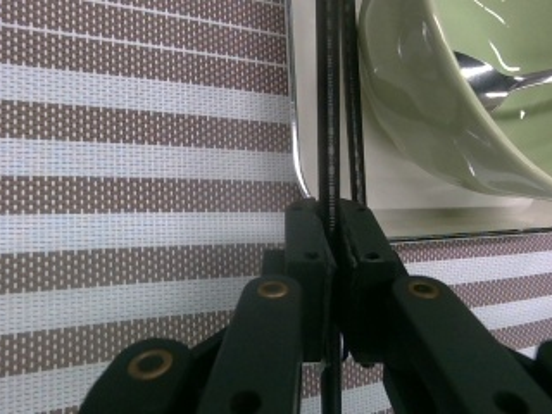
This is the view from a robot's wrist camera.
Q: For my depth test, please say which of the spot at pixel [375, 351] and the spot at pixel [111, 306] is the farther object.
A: the spot at pixel [111, 306]
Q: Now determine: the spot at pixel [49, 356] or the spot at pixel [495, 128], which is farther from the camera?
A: the spot at pixel [49, 356]
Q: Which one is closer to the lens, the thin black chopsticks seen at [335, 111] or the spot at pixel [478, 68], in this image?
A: the thin black chopsticks seen at [335, 111]
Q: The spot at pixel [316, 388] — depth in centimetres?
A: ~12.8 cm
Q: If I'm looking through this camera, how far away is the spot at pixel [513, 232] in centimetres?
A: ~15.6 cm
